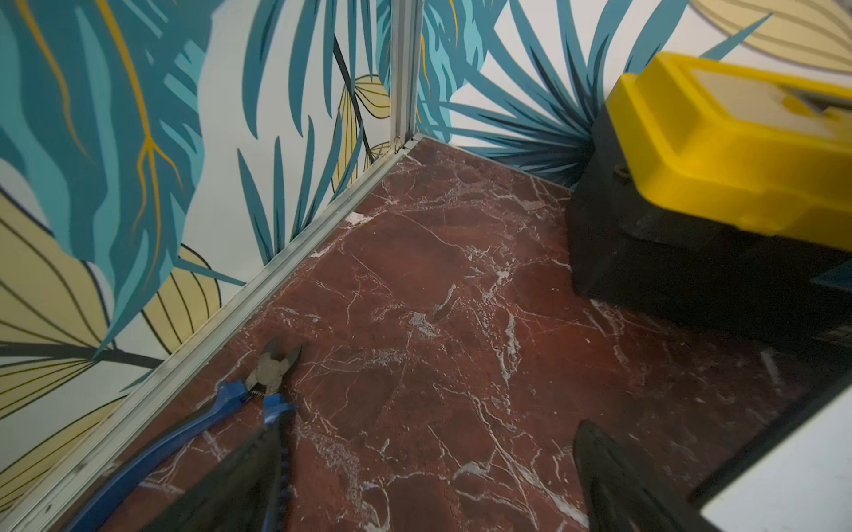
(1) Does the yellow-lidded black toolbox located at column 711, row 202 appear on the left or right relative to the tool tip?
Solution: Right
(2) What's the vertical misalignment between the gripper heading and the yellow-lidded black toolbox, seen in the wrist cam? Answer in meters. Round it.
Solution: 0.03 m up
(3) Advance the TCP 0.05 m along its approach direction: would it remain short of the yellow-lidded black toolbox? Yes or no?
Solution: Yes
